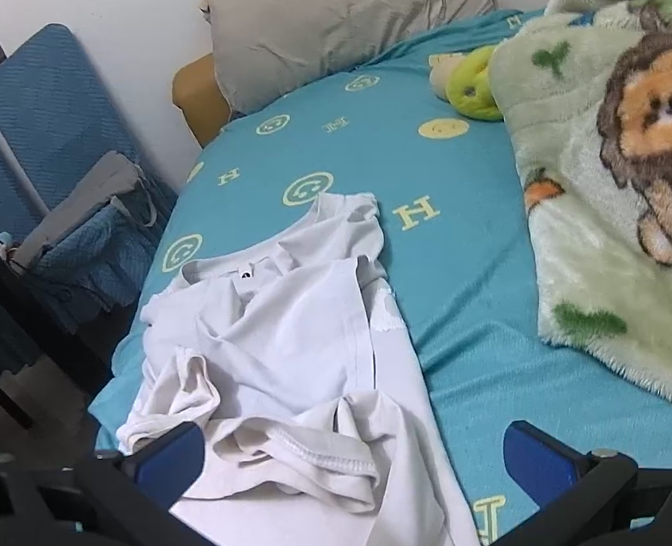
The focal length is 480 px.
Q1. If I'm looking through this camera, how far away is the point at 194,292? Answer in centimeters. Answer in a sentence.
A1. From the viewpoint of this photo, the point at 194,292 is 45.1 centimeters away.

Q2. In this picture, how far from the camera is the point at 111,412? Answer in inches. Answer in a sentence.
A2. The z-distance from the camera to the point at 111,412 is 18.2 inches.

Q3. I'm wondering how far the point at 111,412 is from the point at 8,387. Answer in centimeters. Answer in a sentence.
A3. The real-world distance between the point at 8,387 and the point at 111,412 is approximately 133.0 centimeters.

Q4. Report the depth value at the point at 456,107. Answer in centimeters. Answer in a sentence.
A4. From the viewpoint of this photo, the point at 456,107 is 65.7 centimeters away.

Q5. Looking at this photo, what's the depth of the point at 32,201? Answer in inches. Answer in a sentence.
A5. The point at 32,201 is at a depth of 53.1 inches.

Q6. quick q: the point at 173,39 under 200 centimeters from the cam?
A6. yes

